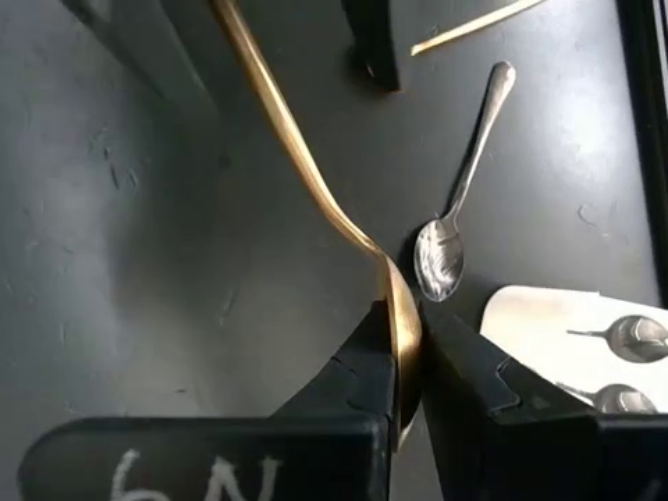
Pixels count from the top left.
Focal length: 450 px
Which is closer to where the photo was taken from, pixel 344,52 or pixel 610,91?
pixel 344,52
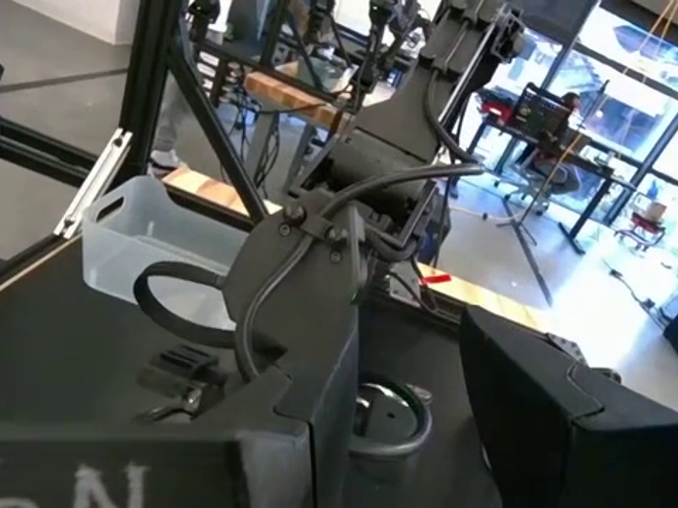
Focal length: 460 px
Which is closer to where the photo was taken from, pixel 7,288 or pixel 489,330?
pixel 489,330
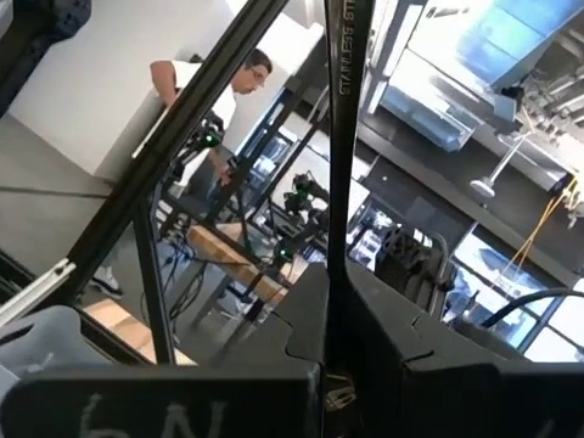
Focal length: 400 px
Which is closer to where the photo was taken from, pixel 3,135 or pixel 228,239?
pixel 228,239
